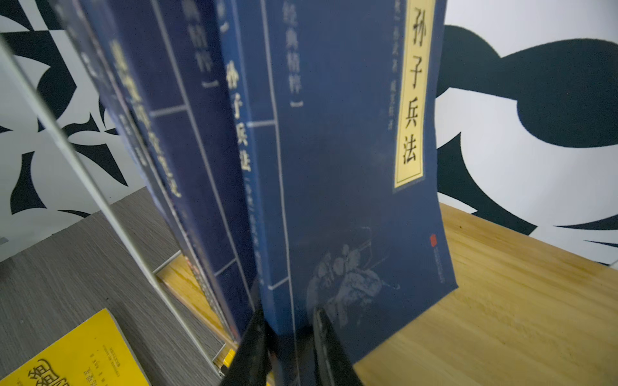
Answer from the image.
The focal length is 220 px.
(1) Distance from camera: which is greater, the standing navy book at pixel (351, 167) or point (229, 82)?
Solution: The standing navy book at pixel (351, 167)
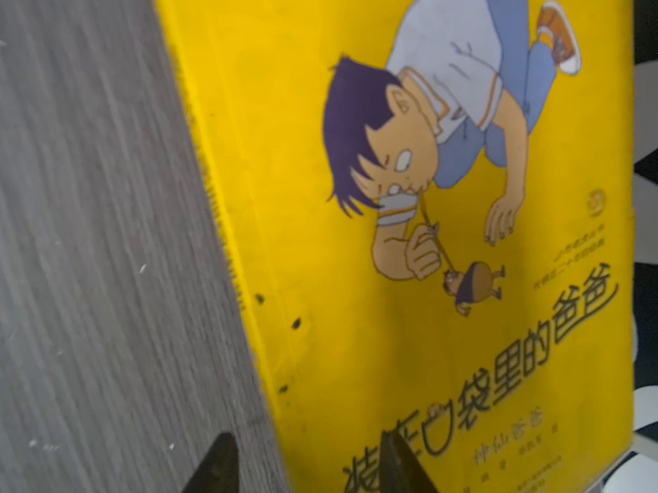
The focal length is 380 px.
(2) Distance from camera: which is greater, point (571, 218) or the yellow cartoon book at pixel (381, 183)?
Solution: Point (571, 218)
